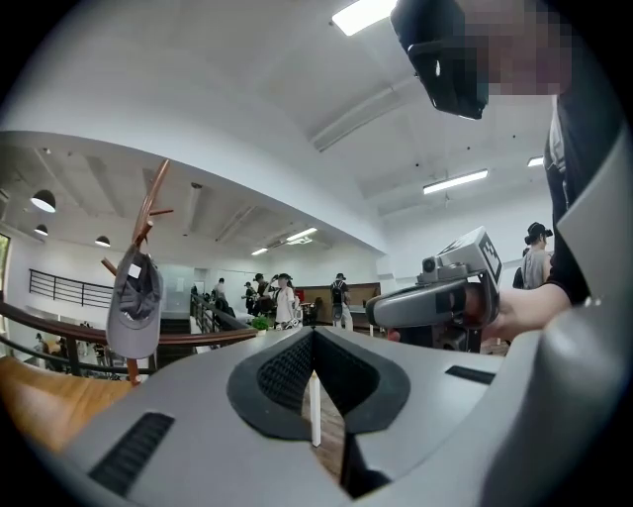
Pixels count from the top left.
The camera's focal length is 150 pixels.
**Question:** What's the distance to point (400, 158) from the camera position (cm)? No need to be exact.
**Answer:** Roughly 230 cm.

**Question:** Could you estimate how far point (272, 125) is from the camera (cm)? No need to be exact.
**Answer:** Roughly 150 cm.

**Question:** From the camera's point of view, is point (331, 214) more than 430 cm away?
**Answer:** No.

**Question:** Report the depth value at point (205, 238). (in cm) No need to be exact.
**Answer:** Roughly 529 cm.

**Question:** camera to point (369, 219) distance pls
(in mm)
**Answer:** Roughly 3120 mm.

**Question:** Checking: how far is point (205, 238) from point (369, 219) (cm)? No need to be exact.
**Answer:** Roughly 611 cm.

